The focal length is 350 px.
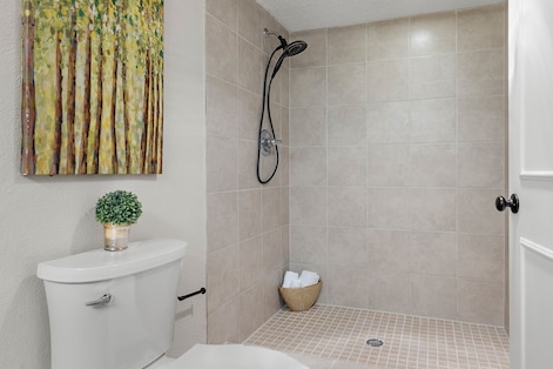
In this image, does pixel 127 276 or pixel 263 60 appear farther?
pixel 263 60

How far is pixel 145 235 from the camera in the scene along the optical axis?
1384 mm

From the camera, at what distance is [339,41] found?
242 cm

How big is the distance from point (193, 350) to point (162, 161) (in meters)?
0.71

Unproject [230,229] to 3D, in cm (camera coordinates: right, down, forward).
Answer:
(-23, 24, 191)

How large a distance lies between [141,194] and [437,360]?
160 centimetres

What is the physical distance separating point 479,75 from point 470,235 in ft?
3.28

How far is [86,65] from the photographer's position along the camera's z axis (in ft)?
3.73

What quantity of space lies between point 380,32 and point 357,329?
1.93 metres

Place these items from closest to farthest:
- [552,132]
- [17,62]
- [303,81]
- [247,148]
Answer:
[552,132] < [17,62] < [247,148] < [303,81]

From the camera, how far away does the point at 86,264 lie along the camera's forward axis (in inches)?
39.4

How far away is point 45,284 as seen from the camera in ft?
3.27

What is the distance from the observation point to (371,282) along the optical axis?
2397 millimetres

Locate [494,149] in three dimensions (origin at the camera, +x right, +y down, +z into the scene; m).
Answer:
(1.35, -0.21, 2.03)

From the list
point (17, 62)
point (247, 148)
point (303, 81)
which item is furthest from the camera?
point (303, 81)

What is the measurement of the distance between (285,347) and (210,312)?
1.59 ft

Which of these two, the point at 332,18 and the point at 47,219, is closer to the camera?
the point at 47,219

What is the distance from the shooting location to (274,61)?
7.72ft

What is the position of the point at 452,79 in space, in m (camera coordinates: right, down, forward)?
(1.12, -0.67, 2.11)

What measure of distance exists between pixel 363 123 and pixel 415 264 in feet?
3.31

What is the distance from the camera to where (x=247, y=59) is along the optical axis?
204 cm

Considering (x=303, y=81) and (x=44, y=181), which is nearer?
(x=44, y=181)

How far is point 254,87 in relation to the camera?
2128mm
